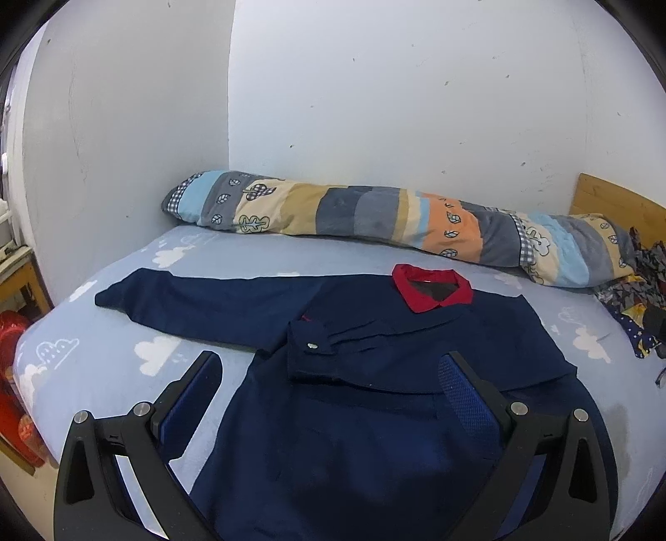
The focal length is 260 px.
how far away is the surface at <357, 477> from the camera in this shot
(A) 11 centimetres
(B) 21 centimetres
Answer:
(B) 21 centimetres
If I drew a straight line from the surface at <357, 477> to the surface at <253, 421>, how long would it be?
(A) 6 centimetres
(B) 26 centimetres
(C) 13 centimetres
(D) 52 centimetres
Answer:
(C) 13 centimetres
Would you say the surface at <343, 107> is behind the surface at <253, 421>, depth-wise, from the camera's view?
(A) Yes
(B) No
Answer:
(A) Yes
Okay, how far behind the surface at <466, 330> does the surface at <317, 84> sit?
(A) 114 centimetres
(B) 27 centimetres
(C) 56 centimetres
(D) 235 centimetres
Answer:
(C) 56 centimetres
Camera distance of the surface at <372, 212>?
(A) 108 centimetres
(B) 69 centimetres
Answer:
(B) 69 centimetres
